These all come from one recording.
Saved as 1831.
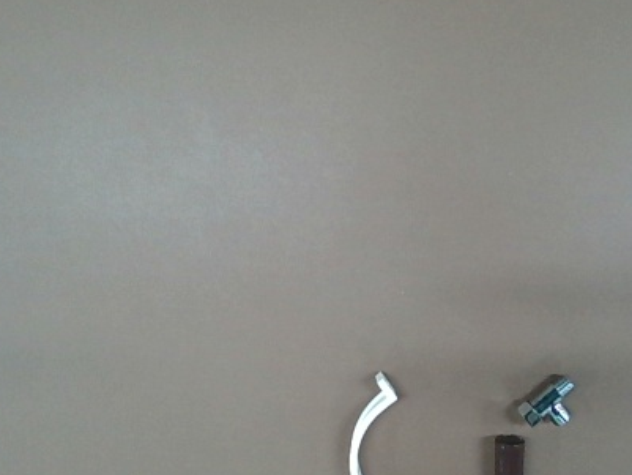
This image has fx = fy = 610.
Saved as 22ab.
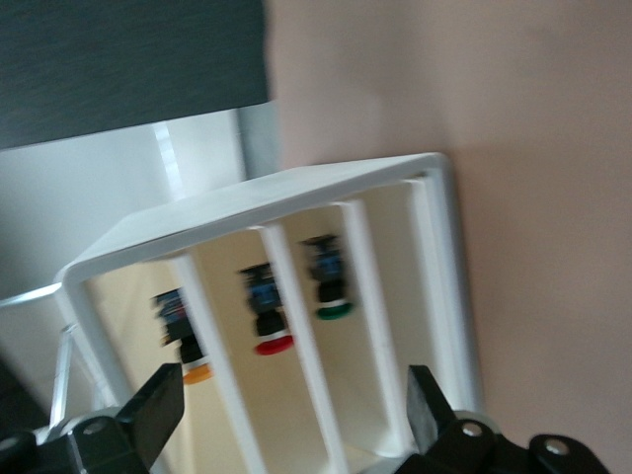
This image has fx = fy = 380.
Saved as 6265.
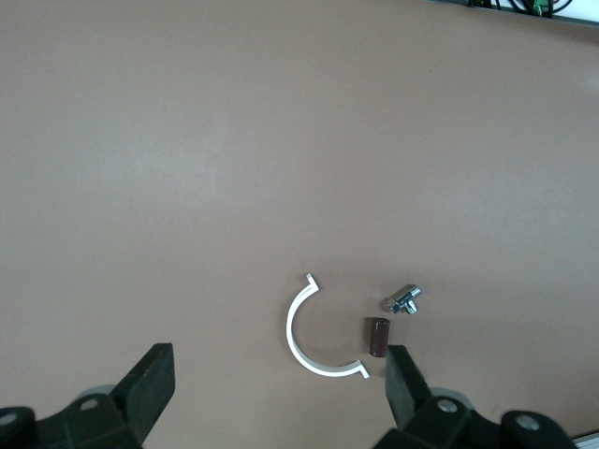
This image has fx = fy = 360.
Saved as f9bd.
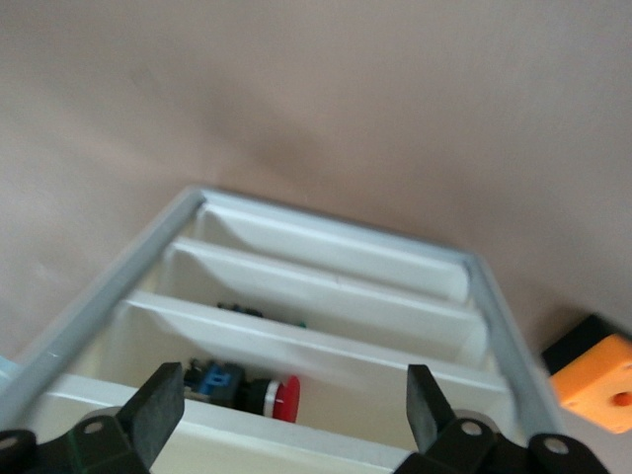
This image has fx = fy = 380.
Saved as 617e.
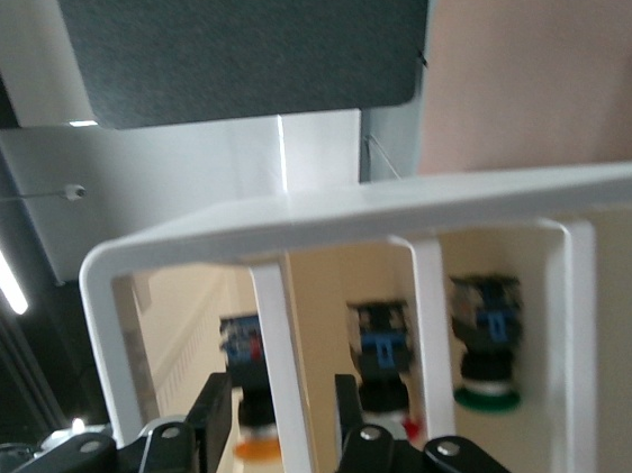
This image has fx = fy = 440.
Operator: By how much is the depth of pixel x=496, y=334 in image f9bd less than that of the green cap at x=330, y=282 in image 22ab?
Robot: 0.080 m
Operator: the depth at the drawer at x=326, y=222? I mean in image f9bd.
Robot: 0.357 m
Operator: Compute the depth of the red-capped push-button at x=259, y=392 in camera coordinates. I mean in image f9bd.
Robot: 0.248 m
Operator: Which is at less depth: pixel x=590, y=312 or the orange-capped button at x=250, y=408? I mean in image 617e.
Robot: pixel x=590, y=312
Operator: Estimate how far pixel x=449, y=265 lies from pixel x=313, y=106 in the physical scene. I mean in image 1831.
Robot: 0.202 m
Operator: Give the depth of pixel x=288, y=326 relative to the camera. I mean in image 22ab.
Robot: 0.339 m
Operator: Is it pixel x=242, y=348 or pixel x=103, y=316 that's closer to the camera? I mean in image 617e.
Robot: pixel x=103, y=316
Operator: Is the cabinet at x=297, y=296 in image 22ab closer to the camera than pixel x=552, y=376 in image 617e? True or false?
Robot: false
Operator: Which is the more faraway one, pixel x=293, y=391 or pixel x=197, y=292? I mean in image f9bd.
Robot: pixel x=197, y=292
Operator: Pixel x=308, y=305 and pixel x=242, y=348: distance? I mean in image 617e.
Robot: 0.051 m
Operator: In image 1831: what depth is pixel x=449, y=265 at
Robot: 0.589 m
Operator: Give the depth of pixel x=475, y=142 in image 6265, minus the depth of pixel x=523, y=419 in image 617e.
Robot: 0.365 m
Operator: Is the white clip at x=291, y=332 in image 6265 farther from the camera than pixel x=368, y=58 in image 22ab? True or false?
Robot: true
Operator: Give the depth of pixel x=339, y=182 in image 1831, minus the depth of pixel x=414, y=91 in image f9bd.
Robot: 0.296 m
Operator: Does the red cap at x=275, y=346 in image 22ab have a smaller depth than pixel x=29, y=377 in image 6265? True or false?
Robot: true
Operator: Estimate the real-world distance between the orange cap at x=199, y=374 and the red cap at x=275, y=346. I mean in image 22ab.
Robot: 0.066 m
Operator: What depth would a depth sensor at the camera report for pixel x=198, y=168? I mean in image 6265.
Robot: 0.606 m
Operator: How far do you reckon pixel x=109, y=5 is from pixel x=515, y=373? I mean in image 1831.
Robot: 0.526 m
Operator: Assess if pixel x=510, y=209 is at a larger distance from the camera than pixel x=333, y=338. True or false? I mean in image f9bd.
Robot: true
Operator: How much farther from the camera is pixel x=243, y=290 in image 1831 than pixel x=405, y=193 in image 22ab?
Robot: 0.277 m
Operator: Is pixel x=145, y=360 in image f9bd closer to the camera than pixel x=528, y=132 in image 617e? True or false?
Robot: true
